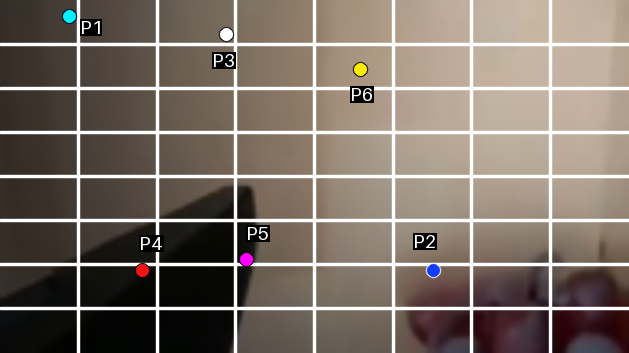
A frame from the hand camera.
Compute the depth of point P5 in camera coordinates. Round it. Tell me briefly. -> About 11 cm.
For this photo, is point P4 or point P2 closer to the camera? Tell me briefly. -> Closer: point P4
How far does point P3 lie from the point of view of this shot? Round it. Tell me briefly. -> Somewhere near 21 cm.
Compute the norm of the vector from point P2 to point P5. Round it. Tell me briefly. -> Roughly 14 cm in a straight line.
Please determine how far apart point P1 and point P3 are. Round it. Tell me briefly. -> 4 cm
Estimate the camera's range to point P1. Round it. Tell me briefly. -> The camera is 21 cm from point P1.
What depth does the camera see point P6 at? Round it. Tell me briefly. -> Its depth is about 22 cm.
